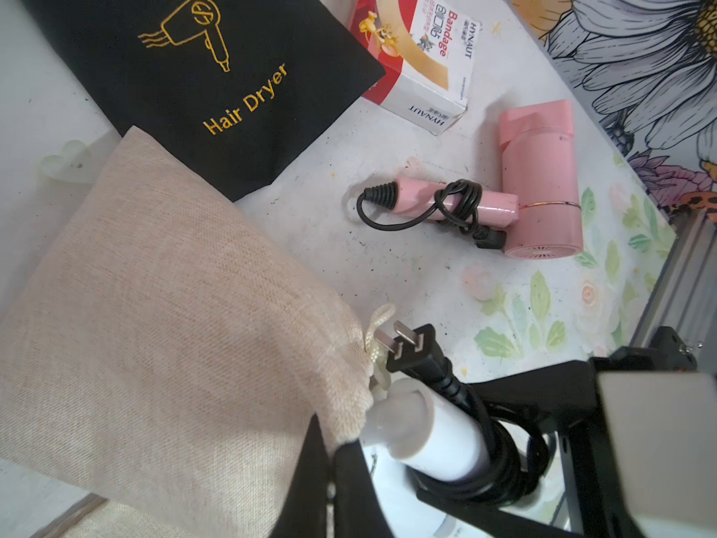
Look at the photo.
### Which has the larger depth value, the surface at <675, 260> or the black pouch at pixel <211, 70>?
surface at <675, 260>

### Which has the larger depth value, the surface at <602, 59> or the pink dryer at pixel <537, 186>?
surface at <602, 59>

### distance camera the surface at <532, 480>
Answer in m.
0.161

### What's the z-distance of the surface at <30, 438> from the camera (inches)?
6.2

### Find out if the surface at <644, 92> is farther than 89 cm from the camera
No.

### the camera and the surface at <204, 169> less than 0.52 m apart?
Yes.

